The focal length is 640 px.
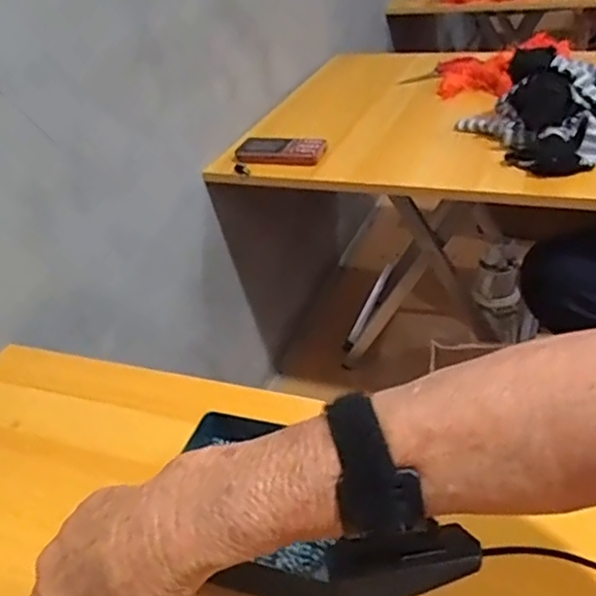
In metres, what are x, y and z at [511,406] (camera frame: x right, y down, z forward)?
(0.085, 0.043, 0.254)

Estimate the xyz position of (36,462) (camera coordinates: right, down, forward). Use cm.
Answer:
(-20.3, 12.8, 49.4)

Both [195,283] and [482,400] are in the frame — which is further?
[195,283]

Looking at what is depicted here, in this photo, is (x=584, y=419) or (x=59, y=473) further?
(x=59, y=473)

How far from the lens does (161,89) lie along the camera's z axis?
31.93 inches

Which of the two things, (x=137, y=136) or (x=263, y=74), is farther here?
(x=263, y=74)

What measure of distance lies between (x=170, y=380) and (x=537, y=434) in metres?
0.366

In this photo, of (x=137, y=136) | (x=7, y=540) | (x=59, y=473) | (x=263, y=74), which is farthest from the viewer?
(x=263, y=74)

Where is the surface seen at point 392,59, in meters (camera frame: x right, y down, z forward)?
(0.188, -0.474, 1.266)

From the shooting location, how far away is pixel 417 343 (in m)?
1.369

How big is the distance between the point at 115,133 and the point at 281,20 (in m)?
0.503

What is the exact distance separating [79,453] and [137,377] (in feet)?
0.300

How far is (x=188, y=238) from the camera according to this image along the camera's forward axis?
2.994 feet

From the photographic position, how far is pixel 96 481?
18.44 inches

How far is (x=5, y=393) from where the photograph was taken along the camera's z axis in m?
0.563

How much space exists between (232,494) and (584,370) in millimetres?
153

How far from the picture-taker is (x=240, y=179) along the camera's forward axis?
899 mm

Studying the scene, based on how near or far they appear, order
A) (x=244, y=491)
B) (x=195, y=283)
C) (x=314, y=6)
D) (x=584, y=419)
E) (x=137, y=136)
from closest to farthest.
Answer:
(x=584, y=419) < (x=244, y=491) < (x=137, y=136) < (x=195, y=283) < (x=314, y=6)

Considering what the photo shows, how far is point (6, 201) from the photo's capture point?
606 mm

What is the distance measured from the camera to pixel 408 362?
1.335 m

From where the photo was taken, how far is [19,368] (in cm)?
59.1

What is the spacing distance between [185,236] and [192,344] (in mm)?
166

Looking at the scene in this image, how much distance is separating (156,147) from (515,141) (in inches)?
18.77
